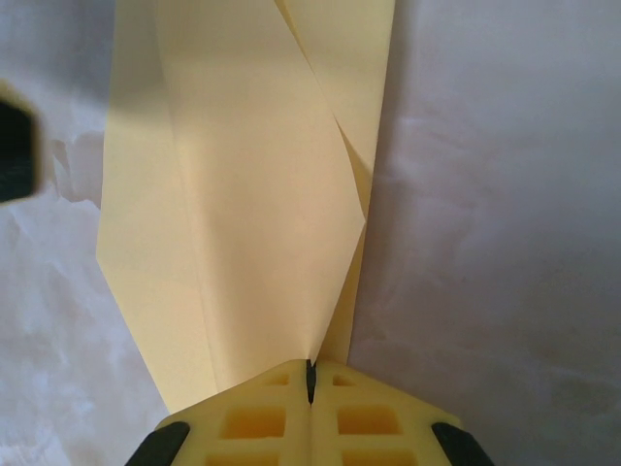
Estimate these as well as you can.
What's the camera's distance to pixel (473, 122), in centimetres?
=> Its depth is about 7.3 cm.
